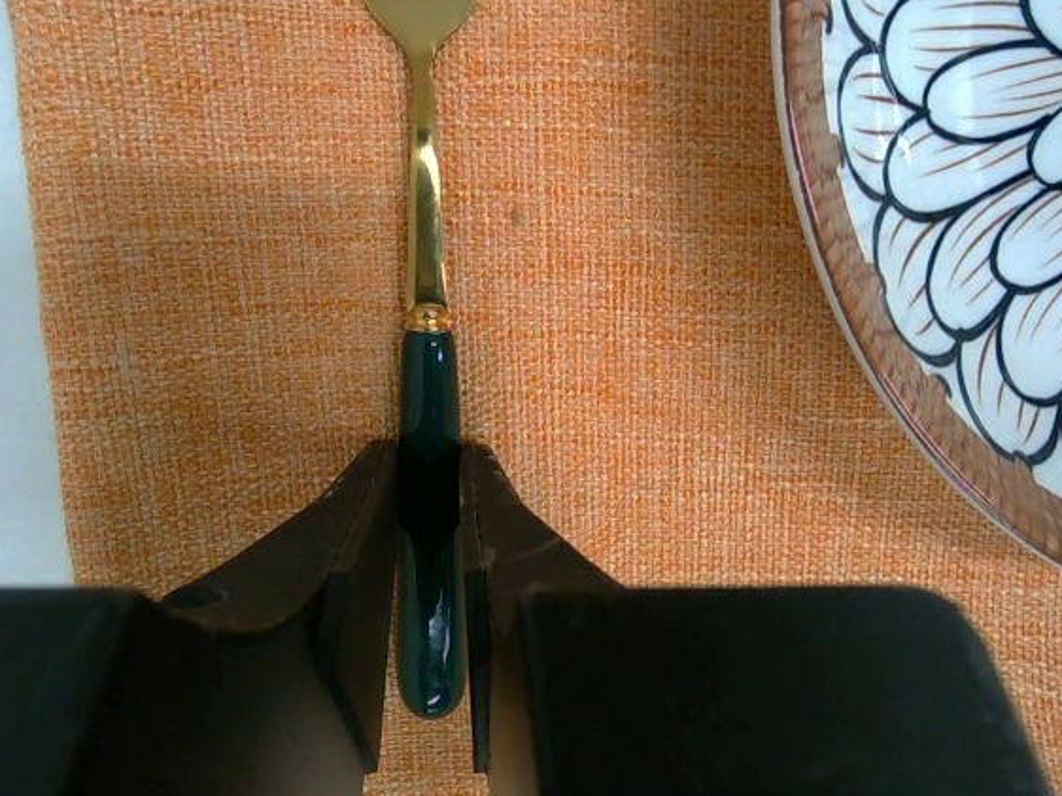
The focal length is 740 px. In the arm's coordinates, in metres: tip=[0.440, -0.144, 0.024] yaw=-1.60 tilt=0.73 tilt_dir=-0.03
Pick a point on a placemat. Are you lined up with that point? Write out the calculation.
Placemat: pixel (669, 396)
Where the gripper would land if lowered straight down: (442, 448)
Error right in the picture: about 0.046 m
Error up in the picture: about 0.011 m
Picture right, in the arm's axes = (cos(yaw), sin(yaw)) = (cos(-1.60), sin(-1.60)) = (-0.029, -1.000)
Picture up, in the arm's axes = (-sin(yaw), cos(yaw)) = (1.000, -0.029)
Move = error right * picture right + error up * picture up = 0.046 * (-0.029, -1.000) + 0.011 * (1.000, -0.029) = (0.010, -0.046) m
New position = tip + move = (0.440, -0.144) + (0.010, -0.046) = (0.450, -0.190) m
Length of the move = sqrt(0.010^2 + (-0.046)^2) = 0.047 m
Lined up (within 0.02 m)? 0.047 >= 0.02, so no
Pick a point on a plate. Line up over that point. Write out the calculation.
Plate: pixel (923, 16)
Where the gripper would land if lowered straight down: (442, 448)
Error right in the picture: about 0.083 m
Error up in the picture: about 0.079 m
Picture right, in the arm's axes = (cos(yaw), sin(yaw)) = (cos(-1.60), sin(-1.60)) = (-0.029, -1.000)
Picture up, in the arm's axes = (-sin(yaw), cos(yaw)) = (1.000, -0.029)
Move = error right * picture right + error up * picture up = 0.083 * (-0.029, -1.000) + 0.079 * (1.000, -0.029) = (0.077, -0.085) m
New position = tip + move = (0.440, -0.144) + (0.077, -0.085) = (0.517, -0.229) m
Length of the move = sqrt(0.077^2 + (-0.085)^2) = 0.115 m
Lined up already (within 0.02 m)? 0.115 >= 0.02, so no
